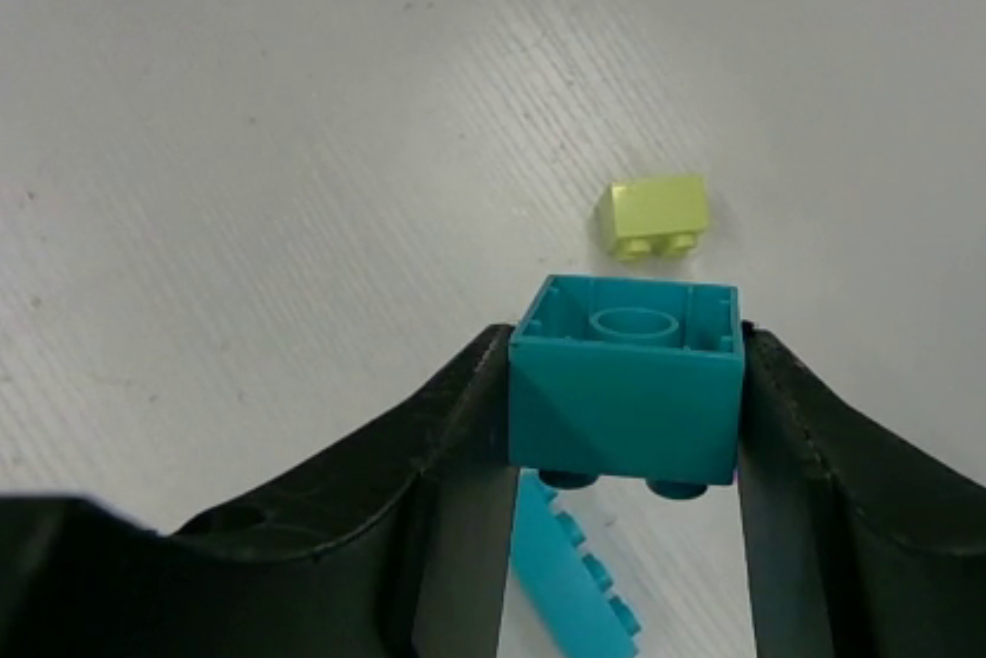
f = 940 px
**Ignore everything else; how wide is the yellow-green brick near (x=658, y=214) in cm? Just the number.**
3.6

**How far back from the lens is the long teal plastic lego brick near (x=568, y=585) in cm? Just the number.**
27.3

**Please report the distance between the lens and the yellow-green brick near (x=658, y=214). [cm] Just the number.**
30.3

